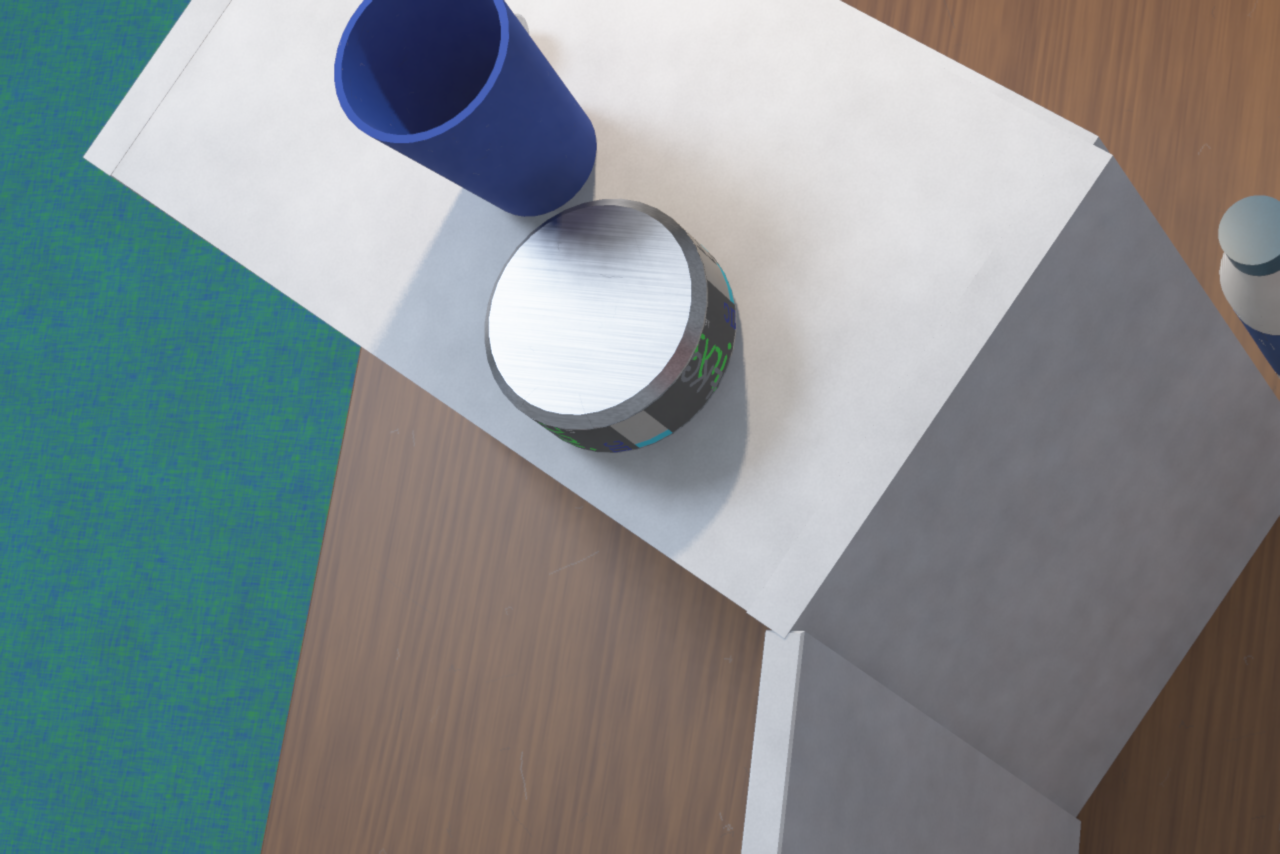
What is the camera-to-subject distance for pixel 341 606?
1.433 meters

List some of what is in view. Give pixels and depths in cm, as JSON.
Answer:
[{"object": "can", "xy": [610, 326], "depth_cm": 97.5}]

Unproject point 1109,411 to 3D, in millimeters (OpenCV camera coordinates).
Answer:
(174, -6, 1056)

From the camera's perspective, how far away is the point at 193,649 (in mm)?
2436

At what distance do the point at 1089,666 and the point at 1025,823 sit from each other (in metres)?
0.070

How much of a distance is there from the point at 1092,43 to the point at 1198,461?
28.9 centimetres

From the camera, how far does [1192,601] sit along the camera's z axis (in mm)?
1219

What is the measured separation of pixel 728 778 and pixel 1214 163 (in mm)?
362

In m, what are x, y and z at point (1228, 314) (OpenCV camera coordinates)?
(0.266, -0.051, 1.286)

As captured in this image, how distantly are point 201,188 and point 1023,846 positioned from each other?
16.74 inches

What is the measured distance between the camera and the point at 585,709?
135.8cm

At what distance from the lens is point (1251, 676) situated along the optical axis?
123.0 cm

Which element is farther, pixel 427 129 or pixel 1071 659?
pixel 1071 659

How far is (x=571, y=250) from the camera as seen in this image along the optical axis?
0.991 metres

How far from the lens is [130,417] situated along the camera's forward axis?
2542 millimetres

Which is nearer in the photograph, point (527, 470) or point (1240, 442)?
point (1240, 442)

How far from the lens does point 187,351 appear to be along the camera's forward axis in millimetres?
2538

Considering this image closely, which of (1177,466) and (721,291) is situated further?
(1177,466)
